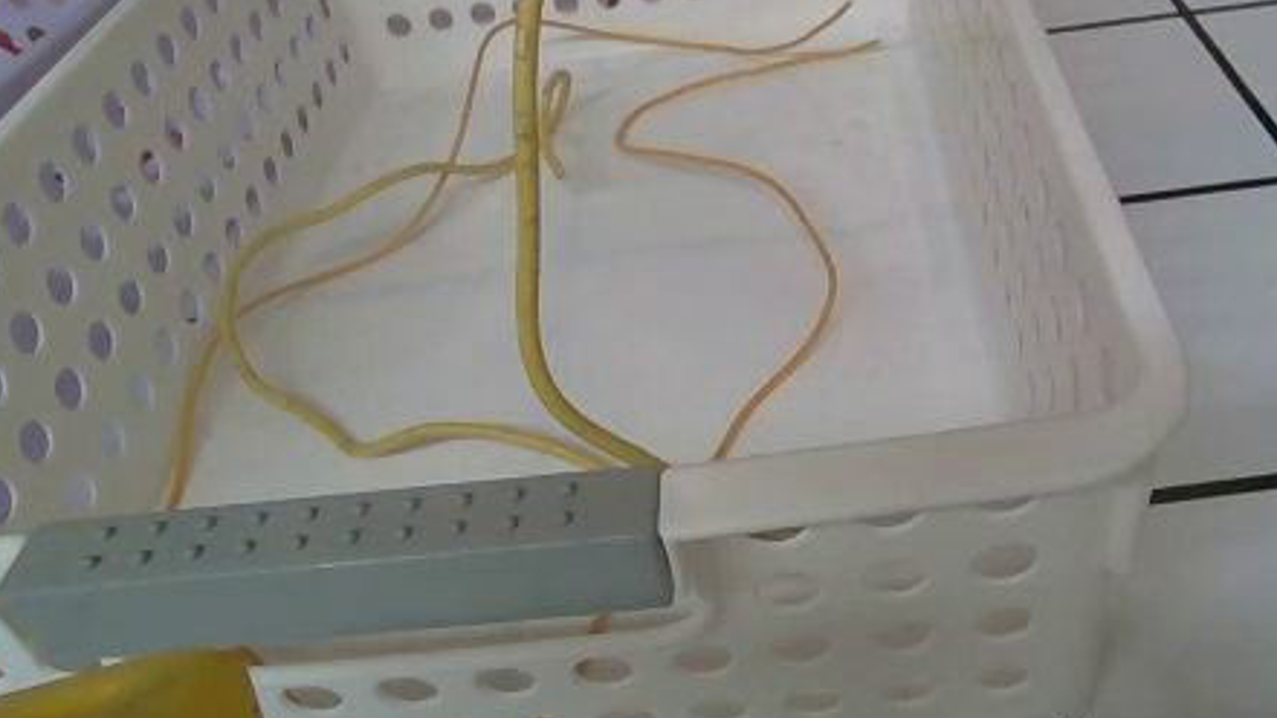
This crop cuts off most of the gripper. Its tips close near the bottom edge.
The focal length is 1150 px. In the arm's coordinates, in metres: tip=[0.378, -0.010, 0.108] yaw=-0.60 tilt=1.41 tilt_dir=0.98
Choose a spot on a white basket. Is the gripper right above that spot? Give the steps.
White basket: pixel (907, 545)
Going straight down, the gripper lands: below the image
Error right in the image ~ 0.009 m
Error up in the image ~ 0.042 m
Image right, in the arm's axes = (cos(yaw), sin(yaw)) = (cos(-0.60), sin(-0.60)) = (0.825, -0.565)
Image up, in the arm's axes = (-sin(yaw), cos(yaw)) = (0.565, 0.825)
Move = error right * image right + error up * image up = 0.009 * (0.825, -0.565) + 0.042 * (0.565, 0.825) = (0.031, 0.030) m
Target = tip + move = (0.378, -0.010) + (0.031, 0.030) = (0.409, 0.020) m
Length of the move = sqrt(0.031**2 + 0.030**2) = 0.043 m
Lined up (within 0.02 m)? 0.043 >= 0.02, so no
